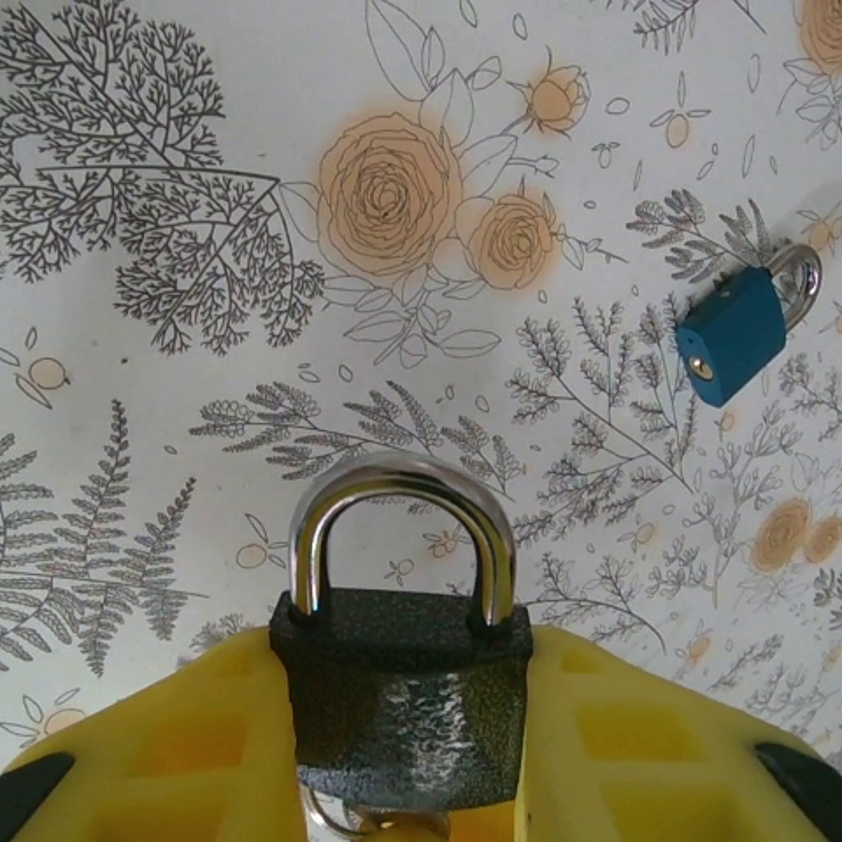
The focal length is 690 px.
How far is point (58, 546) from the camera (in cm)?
16.6
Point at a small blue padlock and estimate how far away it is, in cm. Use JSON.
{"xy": [732, 334], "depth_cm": 23.1}
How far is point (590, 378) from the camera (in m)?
0.227
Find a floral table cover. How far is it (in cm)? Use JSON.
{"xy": [178, 255], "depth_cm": 15.5}
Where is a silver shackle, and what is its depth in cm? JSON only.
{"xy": [381, 474], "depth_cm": 7.9}
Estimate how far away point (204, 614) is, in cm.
19.2
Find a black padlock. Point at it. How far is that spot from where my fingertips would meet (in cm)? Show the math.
Where the fingertips would meet: at (413, 672), depth ~ 9.4 cm
Black padlock: at (407, 683), depth ~ 8.0 cm
Forward = object depth - fingertip depth = 8.0 - 9.4 = -1.4 cm
Right of the fingertips ~ -0.1 cm
Down from the fingertips ~ -0.4 cm
Straight-line distance = sqrt(forward**2 + right**2 + down**2) = sqrt((-1.4)**2 + (-0.1)**2 + (-0.4)**2) = 1.5 cm
